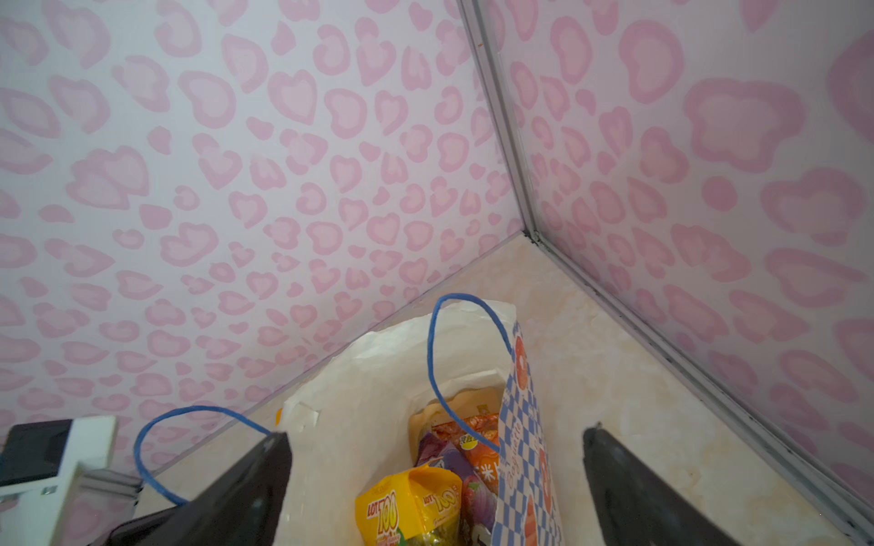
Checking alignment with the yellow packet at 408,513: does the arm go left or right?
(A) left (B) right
A
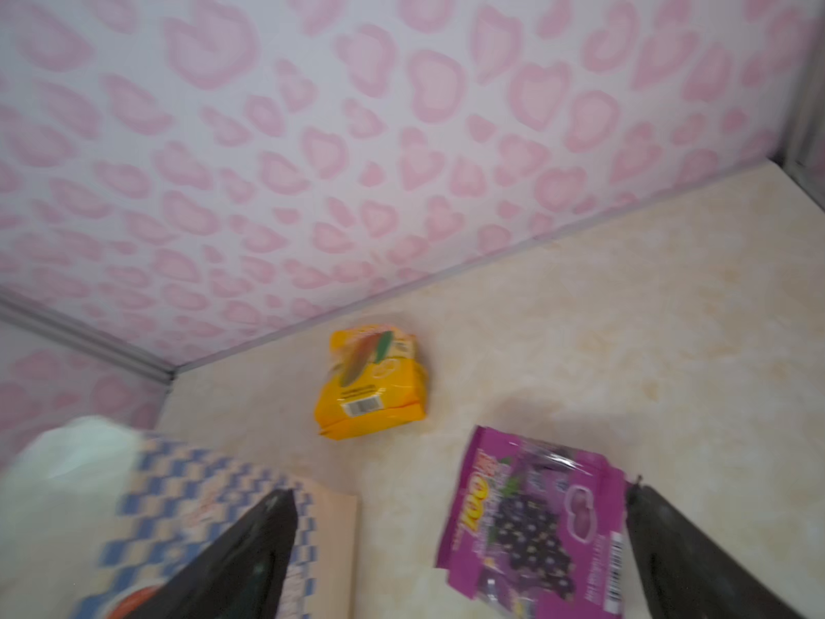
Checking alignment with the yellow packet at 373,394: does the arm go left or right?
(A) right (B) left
B
